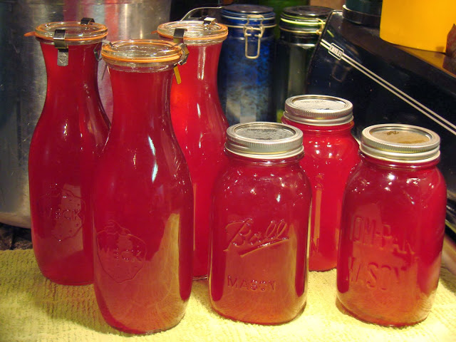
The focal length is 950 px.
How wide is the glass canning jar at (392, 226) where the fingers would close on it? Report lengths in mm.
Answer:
My estimate is 93 mm.
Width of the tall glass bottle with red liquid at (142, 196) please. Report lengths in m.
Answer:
0.083 m, roughly.
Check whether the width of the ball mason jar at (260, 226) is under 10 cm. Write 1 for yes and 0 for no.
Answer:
1
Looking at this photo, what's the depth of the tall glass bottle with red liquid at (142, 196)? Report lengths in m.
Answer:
The depth is 0.812 m.
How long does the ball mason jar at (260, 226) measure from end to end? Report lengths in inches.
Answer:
7.1 in end to end.
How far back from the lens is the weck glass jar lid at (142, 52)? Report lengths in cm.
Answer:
That's 80.5 cm.
